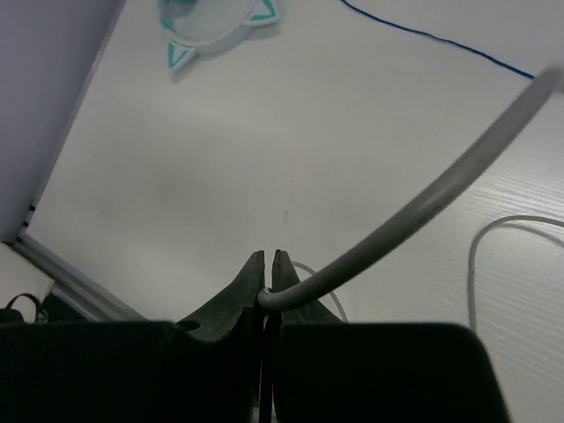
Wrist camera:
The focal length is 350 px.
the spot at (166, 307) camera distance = 42.5 cm
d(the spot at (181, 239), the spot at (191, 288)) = 6.4 cm
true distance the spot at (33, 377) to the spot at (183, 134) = 46.6 cm
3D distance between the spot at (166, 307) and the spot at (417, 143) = 34.2 cm
